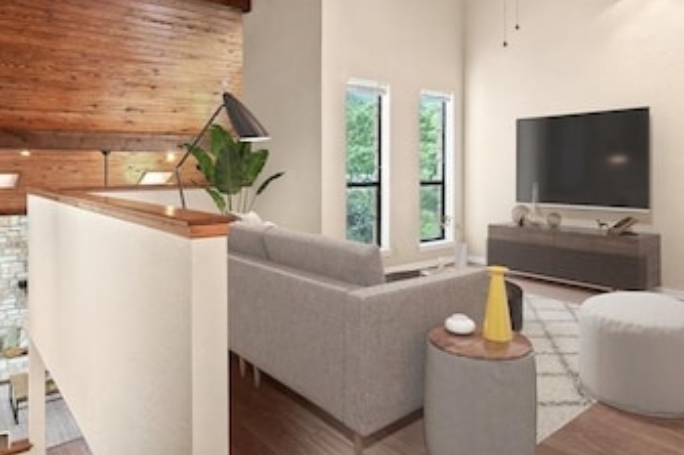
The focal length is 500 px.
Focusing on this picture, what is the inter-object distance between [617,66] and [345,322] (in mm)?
4483

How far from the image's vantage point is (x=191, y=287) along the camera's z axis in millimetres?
1863

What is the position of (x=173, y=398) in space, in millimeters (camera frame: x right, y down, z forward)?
(-683, 668, 2065)

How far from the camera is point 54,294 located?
404 cm

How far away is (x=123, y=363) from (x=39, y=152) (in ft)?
17.1

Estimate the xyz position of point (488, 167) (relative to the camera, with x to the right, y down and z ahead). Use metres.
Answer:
(1.85, -0.81, 6.44)

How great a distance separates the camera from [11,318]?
8346mm

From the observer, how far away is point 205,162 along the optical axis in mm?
5404

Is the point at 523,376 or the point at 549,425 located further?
the point at 549,425

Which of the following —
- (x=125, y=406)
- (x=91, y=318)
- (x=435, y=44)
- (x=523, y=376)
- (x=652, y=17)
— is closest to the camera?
(x=523, y=376)

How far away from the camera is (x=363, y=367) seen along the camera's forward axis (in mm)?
2361

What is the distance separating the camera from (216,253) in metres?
1.90

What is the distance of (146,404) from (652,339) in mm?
2483

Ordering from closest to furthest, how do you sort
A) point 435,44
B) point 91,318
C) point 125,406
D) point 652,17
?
point 125,406 < point 91,318 < point 652,17 < point 435,44

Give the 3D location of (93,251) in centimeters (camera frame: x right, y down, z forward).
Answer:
(-147, 12, 293)

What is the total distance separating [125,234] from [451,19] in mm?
5369

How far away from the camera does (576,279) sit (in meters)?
5.29

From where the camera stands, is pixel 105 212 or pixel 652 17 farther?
pixel 652 17

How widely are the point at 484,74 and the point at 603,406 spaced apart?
4.56m

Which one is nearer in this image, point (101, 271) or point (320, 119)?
point (101, 271)

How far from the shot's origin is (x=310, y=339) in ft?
8.57

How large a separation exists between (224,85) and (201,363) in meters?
4.71

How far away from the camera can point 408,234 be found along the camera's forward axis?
19.9 ft
